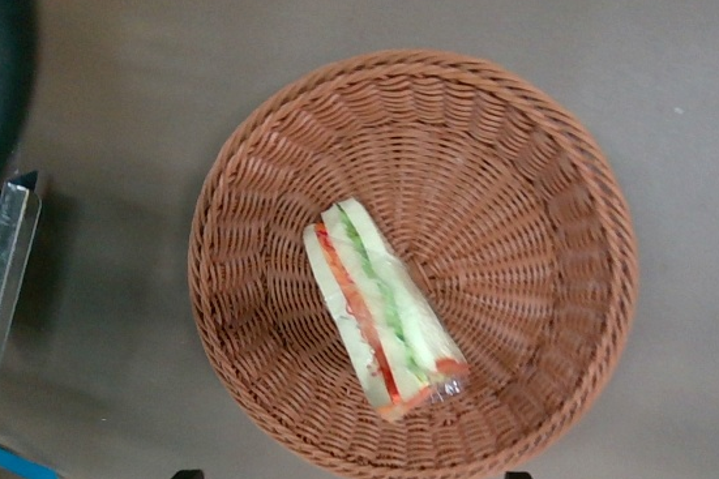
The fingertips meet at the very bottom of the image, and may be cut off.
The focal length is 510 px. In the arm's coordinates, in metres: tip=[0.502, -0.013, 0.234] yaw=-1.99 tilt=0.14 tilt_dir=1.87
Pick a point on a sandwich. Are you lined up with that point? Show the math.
Sandwich: at (384, 311)
Where the gripper would land: (396, 355)
Offset right in the picture ~ -0.009 m
Offset up in the picture ~ 0.019 m
Picture right, in the arm's axes = (cos(yaw), sin(yaw)) = (cos(-1.99), sin(-1.99)) = (-0.407, -0.913)
Picture up, in the arm's axes = (-sin(yaw), cos(yaw)) = (0.913, -0.407)
Move = offset right * picture right + offset up * picture up = -0.009 * (-0.407, -0.913) + 0.019 * (0.913, -0.407) = (0.021, 0.000) m
Target = tip + move = (0.502, -0.013) + (0.021, 0.000) = (0.523, -0.013) m
Distance to move = sqrt(0.021**2 + 0.000**2) = 0.021 m
Lined up (within 0.02 m)? 0.021 >= 0.02, so no
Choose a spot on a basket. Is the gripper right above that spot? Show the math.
Basket: at (548, 204)
Where the gripper would land: (396, 355)
Offset right in the picture ~ 0.095 m
Offset up in the picture ~ 0.077 m
Picture right, in the arm's axes = (cos(yaw), sin(yaw)) = (cos(-1.99), sin(-1.99)) = (-0.407, -0.913)
Picture up, in the arm's axes = (-sin(yaw), cos(yaw)) = (0.913, -0.407)
Move = offset right * picture right + offset up * picture up = 0.095 * (-0.407, -0.913) + 0.077 * (0.913, -0.407) = (0.032, -0.118) m
Target = tip + move = (0.502, -0.013) + (0.032, -0.118) = (0.534, -0.131) m
Distance to move = sqrt(0.032**2 + (-0.118)**2) = 0.122 m
Lined up (within 0.02 m)? 0.122 >= 0.02, so no
